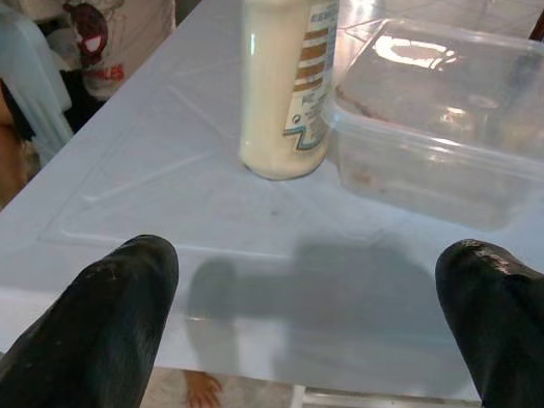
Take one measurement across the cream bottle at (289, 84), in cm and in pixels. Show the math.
Physical span ≈ 4.3 cm
Opposite edges: (243, 84), (329, 85)
Span in pixels = sqrt((329 - 243)^2 + (85 - 84)^2) = 86 px
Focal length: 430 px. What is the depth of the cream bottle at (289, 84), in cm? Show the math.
Distance = focal length * physical span / span in pixels = 430 * 4.3 / 86 = 21.5 cm
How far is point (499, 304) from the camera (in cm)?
7.6
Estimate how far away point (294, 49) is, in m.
0.186
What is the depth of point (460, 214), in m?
0.214
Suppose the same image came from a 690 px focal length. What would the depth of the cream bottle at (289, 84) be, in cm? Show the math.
Distance = focal length * physical span / span in pixels = 690 * 4.3 / 86 = 34.5 cm
